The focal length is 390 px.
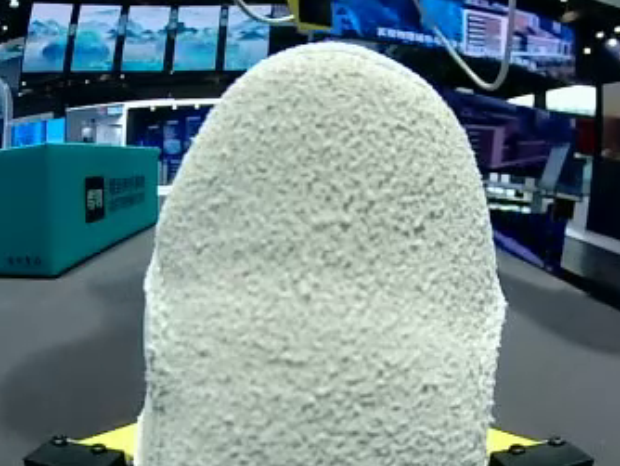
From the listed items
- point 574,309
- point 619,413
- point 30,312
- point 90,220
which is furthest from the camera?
point 90,220

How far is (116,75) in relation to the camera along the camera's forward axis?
175.75 inches

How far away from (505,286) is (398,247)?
401mm

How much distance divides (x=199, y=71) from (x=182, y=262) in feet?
17.519

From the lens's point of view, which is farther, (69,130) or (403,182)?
(69,130)

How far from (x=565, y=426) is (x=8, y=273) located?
50.5cm

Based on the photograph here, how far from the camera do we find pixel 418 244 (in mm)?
60

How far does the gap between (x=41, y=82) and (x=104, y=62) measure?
0.963m

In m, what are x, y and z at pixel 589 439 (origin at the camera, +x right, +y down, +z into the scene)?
(0.138, 0.097, 0.137)

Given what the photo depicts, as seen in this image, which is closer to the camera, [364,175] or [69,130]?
[364,175]

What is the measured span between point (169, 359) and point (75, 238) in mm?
413

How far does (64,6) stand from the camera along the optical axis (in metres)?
3.976

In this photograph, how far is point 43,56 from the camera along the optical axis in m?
4.097

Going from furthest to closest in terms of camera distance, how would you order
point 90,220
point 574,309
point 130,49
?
point 130,49 > point 90,220 > point 574,309

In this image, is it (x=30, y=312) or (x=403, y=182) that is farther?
(x=30, y=312)

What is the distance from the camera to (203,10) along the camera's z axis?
456.3 centimetres

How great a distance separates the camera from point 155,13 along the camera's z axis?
14.489 feet

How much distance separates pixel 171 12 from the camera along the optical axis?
4.470 meters

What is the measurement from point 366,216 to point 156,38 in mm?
5552

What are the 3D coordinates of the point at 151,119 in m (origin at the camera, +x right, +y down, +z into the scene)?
(-2.098, -1.547, 4.797)

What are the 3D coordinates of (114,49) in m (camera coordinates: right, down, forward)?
(-2.601, -2.527, 4.388)

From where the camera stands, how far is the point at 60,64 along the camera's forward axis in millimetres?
4205

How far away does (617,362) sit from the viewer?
215 millimetres
